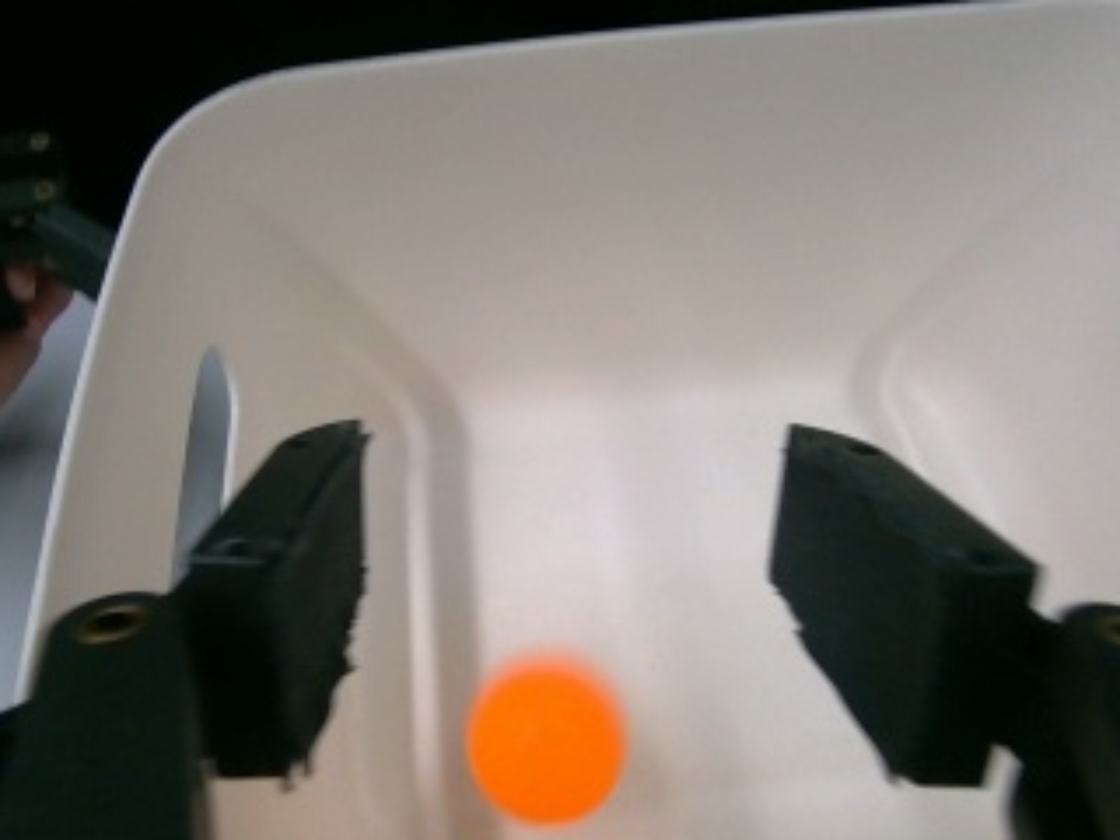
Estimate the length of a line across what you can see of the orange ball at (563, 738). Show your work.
Actual size: about 4.5 cm
Edges: (467, 738), (621, 738)
Size in the image = 621 - 467 = 154 px
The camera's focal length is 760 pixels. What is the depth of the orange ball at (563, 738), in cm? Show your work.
Distance from the camera = focal length * actual size / size in the image = 760 * 4.5 / 154 = 22.2 cm
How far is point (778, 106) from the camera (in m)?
0.21
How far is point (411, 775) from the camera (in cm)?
23.0
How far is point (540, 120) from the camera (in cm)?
20.3
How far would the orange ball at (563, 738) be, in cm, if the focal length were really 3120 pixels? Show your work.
Distance from the camera = focal length * actual size / size in the image = 3120 * 4.5 / 154 = 91.2 cm
